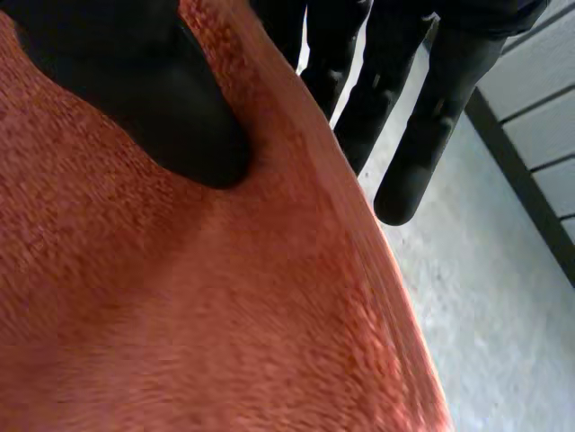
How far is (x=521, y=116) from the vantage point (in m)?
1.137

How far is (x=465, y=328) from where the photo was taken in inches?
33.08

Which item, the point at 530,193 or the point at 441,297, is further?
the point at 530,193

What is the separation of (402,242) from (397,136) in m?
0.306

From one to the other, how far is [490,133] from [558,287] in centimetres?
56.9

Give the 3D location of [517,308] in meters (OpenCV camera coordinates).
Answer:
(0.667, 0.271, 1.002)

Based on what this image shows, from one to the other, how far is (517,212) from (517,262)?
0.202 meters

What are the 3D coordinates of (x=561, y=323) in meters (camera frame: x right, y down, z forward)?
(0.875, 0.349, 1.109)

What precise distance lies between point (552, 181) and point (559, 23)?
0.469 meters

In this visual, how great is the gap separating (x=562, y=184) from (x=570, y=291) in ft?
1.273

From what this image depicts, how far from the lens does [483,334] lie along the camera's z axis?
87.4 centimetres

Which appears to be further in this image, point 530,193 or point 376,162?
point 530,193

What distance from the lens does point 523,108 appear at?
44.25 inches

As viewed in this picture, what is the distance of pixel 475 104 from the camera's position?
1213 mm

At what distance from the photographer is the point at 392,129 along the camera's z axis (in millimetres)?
944

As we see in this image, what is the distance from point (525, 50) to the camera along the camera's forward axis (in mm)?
1061

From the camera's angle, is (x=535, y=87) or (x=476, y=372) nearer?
(x=476, y=372)

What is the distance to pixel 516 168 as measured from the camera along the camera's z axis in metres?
1.206

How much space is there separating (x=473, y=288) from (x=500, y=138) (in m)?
0.592

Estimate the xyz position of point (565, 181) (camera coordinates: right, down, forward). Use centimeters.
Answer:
(90.2, -10.2, 112.3)

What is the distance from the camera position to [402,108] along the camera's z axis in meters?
1.018
